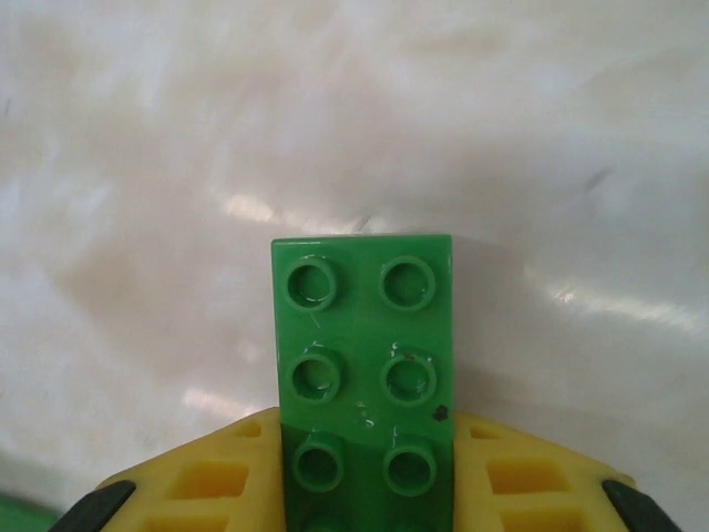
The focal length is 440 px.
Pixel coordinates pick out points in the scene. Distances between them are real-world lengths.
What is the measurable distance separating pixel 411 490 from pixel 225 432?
0.03m

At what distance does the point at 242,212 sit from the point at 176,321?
3.5 centimetres

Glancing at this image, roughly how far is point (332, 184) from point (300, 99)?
0.02m

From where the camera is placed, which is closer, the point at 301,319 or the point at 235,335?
the point at 301,319

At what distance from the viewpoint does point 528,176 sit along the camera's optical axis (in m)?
0.10

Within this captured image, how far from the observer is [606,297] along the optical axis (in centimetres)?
9.3

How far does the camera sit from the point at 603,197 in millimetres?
92

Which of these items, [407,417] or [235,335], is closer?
[407,417]

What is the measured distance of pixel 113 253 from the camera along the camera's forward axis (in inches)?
4.70

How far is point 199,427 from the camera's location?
0.12m

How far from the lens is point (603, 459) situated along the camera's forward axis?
0.311 feet

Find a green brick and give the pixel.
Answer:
(362, 366)

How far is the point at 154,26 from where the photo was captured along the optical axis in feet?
0.37

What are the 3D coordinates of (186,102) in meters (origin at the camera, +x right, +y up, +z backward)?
(-0.044, 0.044, -0.112)

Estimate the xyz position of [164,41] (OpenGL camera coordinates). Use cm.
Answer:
(-5.0, 6.0, -11.3)

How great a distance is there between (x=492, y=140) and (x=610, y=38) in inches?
1.22

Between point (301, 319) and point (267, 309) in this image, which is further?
point (267, 309)

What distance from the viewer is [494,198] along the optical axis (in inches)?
3.82
